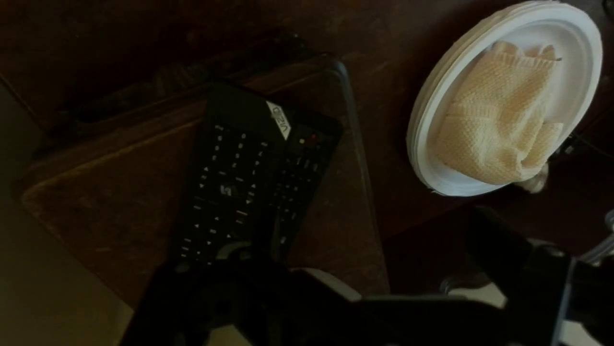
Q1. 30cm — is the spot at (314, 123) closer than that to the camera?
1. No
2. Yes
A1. 2

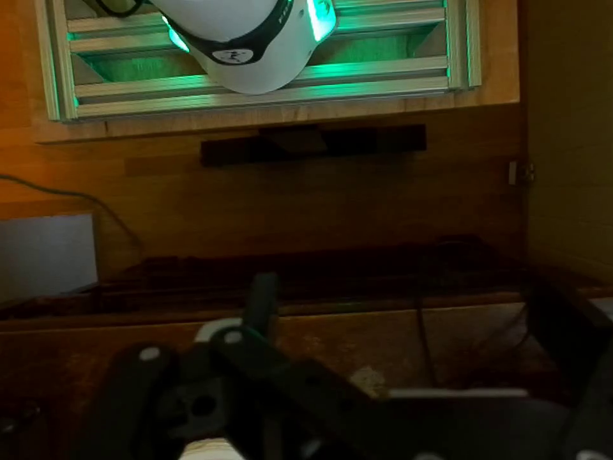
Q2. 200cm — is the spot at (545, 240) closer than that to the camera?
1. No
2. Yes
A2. 2

